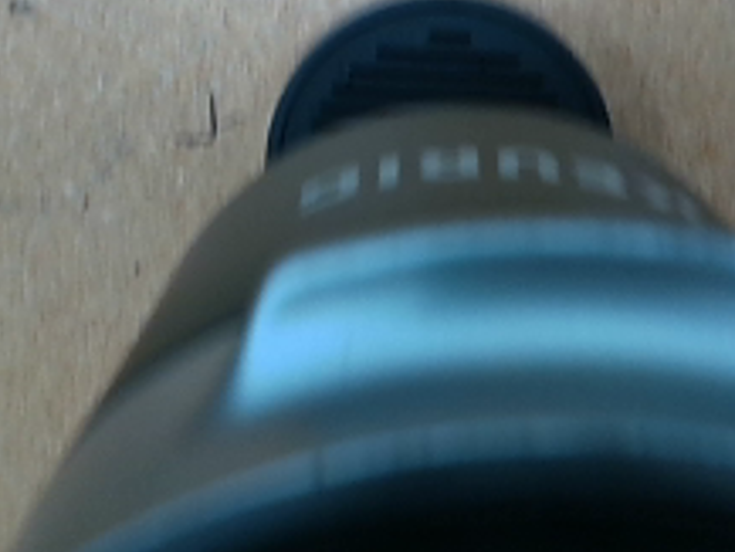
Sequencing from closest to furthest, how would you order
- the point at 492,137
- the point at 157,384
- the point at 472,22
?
the point at 157,384 < the point at 492,137 < the point at 472,22

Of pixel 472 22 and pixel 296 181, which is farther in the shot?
pixel 472 22

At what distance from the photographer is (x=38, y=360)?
0.42m

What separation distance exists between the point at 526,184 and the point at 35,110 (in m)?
0.29

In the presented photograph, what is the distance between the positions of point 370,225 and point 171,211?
0.916 ft

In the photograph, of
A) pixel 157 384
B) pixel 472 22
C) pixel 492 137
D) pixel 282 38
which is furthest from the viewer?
pixel 282 38

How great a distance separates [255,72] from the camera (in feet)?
1.22

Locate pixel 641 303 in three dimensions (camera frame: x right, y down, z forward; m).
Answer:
(0.022, 0.002, 0.081)

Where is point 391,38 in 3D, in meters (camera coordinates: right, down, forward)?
(0.008, -0.077, 0.337)

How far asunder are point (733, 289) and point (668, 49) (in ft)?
1.00

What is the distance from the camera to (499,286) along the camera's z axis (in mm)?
82

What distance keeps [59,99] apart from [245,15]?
7.4 cm

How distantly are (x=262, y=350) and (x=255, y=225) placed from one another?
6.0 cm

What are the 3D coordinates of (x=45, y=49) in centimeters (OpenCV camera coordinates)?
(-11.2, -7.9, 37.3)

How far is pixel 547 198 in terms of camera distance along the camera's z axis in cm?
12.9

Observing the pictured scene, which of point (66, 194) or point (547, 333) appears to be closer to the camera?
point (547, 333)

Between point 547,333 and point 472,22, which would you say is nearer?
point 547,333

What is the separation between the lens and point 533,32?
33.4 centimetres

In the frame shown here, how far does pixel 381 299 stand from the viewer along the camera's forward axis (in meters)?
0.08

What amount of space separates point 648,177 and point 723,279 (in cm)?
6.9

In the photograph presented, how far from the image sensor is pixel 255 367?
0.09 m

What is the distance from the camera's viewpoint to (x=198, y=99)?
1.239 feet

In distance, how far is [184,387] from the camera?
3.92 inches
